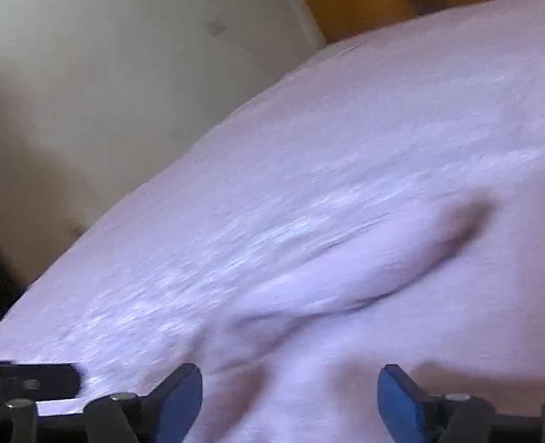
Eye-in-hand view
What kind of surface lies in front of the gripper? A soft, cloth-covered surface
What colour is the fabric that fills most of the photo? The fabric is a pale pinkish lavender.
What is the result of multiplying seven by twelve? Seven multiplied by twelve is eighty-four.
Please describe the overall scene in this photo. A broad expanse of pale, softly lit cloth fills most of the view, with a raised fold running across it. A plain, greyish wall is visible at the upper left, with a patch of brown at the top. Parts of a dark gripper with bluish tips appear along the lower edge.
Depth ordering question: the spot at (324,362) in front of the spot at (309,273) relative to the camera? yes
